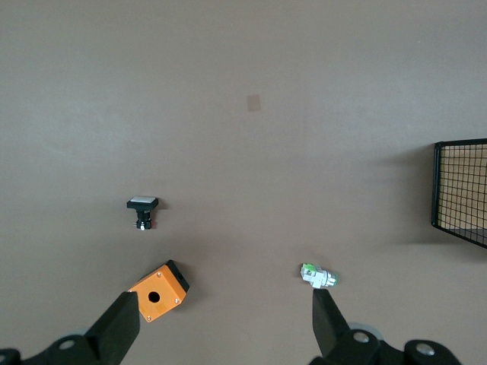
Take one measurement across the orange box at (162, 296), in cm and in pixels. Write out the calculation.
Real size ≈ 7.5 cm
Edges: (148, 274), (171, 309)
Size in pixels = sqrt((171 - 148)^2 + (309 - 274)^2) = 42 px
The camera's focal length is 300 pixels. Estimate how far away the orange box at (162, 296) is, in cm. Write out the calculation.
Depth = focal length * real size / size in pixels = 300 * 7.5 / 42 = 53.6 cm
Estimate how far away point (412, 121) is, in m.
0.53
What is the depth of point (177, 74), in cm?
54.7
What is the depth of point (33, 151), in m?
0.58
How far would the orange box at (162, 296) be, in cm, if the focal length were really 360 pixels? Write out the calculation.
Depth = focal length * real size / size in pixels = 360 * 7.5 / 42 = 64.3 cm
